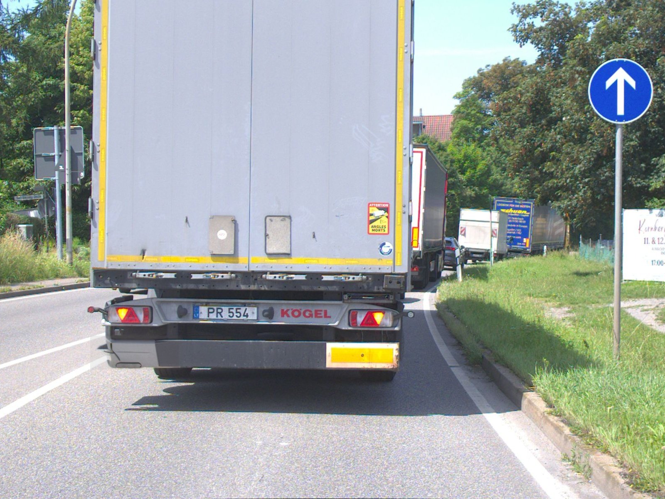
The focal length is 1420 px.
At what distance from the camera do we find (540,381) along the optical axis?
12.5 metres

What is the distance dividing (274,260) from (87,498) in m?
3.69

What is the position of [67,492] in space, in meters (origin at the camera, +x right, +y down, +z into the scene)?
(-1.50, 1.37, 8.08)

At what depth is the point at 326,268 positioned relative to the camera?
1116 centimetres

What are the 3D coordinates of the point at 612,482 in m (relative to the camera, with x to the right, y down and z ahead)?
(1.60, 1.33, 8.18)

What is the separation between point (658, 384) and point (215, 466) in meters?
4.34

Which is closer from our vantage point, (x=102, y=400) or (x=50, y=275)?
(x=102, y=400)

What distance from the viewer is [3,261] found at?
31.8 m

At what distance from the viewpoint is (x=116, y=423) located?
1105 centimetres

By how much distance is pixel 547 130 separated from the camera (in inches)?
1817

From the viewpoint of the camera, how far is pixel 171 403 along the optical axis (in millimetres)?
11884

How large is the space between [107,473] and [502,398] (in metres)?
5.11

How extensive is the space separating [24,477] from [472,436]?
3.45 meters

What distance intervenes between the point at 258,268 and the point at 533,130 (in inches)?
1423

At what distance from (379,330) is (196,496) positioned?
5.82 m

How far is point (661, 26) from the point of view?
37572mm

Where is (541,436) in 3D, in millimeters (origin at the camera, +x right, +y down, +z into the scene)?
(1545, 1378, 10566)

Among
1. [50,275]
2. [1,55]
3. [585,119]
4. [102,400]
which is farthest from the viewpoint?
[1,55]

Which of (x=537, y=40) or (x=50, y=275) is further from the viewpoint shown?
(x=537, y=40)

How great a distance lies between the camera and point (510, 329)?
18085mm

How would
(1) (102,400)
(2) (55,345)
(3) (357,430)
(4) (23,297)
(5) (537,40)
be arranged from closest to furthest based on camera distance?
(3) (357,430) → (1) (102,400) → (2) (55,345) → (4) (23,297) → (5) (537,40)

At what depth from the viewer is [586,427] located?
31.7 feet

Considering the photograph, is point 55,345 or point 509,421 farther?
point 55,345
